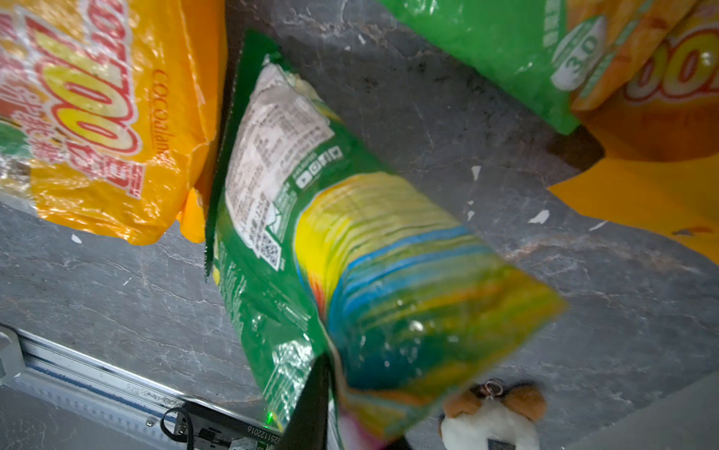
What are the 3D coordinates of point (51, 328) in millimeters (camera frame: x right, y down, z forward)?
(-296, 98, 253)

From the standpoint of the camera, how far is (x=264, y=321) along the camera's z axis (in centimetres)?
10.2

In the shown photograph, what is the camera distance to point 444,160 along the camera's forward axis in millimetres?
137

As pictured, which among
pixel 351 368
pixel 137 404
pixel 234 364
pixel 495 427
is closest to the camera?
pixel 351 368

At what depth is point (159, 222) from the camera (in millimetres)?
130

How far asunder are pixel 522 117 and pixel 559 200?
51 millimetres

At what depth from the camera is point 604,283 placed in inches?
6.24

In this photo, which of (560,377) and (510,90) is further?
(560,377)

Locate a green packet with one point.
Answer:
(350, 253)

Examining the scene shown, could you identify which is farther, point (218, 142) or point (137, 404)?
point (137, 404)

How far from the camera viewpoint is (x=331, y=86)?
0.417 feet

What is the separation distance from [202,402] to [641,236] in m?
0.402

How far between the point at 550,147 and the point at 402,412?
0.453 ft

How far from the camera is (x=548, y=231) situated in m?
0.148

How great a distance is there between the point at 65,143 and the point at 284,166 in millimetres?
101

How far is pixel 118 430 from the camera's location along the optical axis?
1.096 ft

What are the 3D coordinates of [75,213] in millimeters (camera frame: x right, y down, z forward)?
(-130, -6, 121)

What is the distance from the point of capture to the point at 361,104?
129 mm
